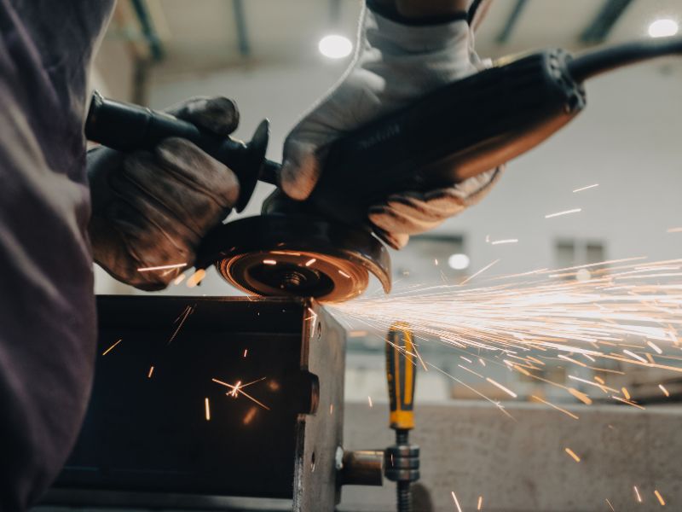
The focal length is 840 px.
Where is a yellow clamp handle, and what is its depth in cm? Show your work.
Pixel: (401, 375)
Endpoints: (399, 322), (402, 428)
Size in the image = √((402 − 399)² + (428 − 322)²) = 106 px
Physical size ≈ 8.9 cm
Depth = focal length × physical size / size in the image = 840 × 8.9 / 106 = 70.5 cm
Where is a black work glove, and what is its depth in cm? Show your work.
Pixel: (161, 200)
Endpoints: (110, 273), (228, 99)
Size in the image = √((228 − 110)² + (273 − 99)²) = 210 px
Physical size ≈ 15.4 cm
Depth = focal length × physical size / size in the image = 840 × 15.4 / 210 = 61.6 cm
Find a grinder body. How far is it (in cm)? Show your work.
Pixel: (361, 172)
Endpoints: (205, 241), (583, 104)
Size in the image = √((583 − 205)² + (241 − 104)²) = 402 px
Physical size ≈ 27.5 cm
Depth = focal length × physical size / size in the image = 840 × 27.5 / 402 = 57.5 cm
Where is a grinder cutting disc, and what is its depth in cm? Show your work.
Pixel: (297, 257)
Endpoints: (203, 248), (389, 265)
Size in the image = √((389 − 203)² + (265 − 248)²) = 187 px
Physical size ≈ 13.2 cm
Depth = focal length × physical size / size in the image = 840 × 13.2 / 187 = 59.3 cm
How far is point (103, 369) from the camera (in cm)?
71.2
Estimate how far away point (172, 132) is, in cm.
61.0
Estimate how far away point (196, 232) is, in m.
0.62
